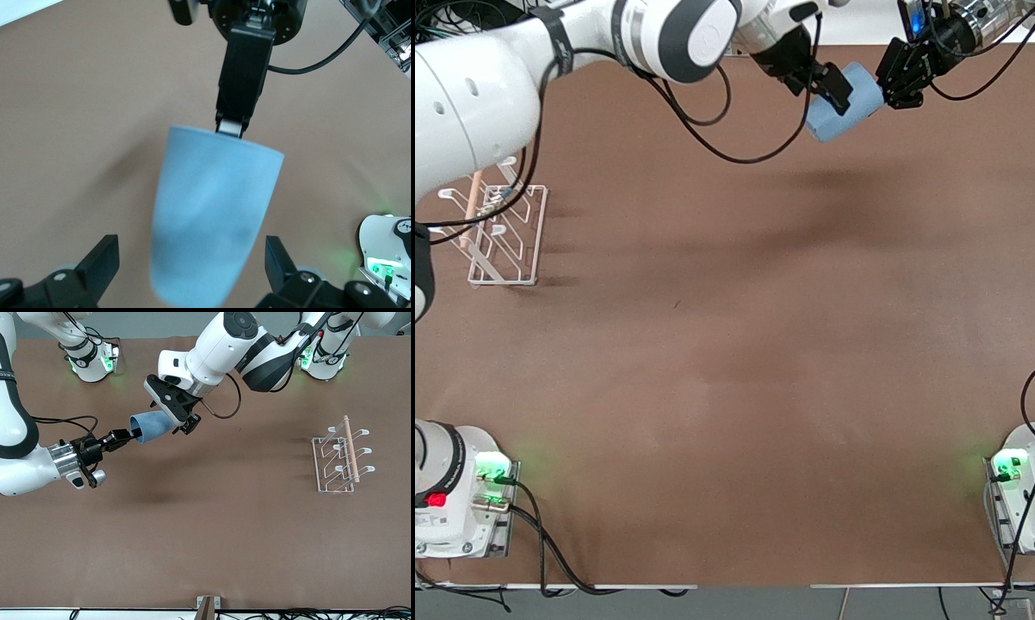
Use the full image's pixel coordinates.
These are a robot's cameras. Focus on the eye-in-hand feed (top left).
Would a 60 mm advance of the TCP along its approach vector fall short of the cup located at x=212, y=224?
Yep.

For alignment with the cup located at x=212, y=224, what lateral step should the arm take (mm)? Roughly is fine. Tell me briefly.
Best guess: 15 mm right.

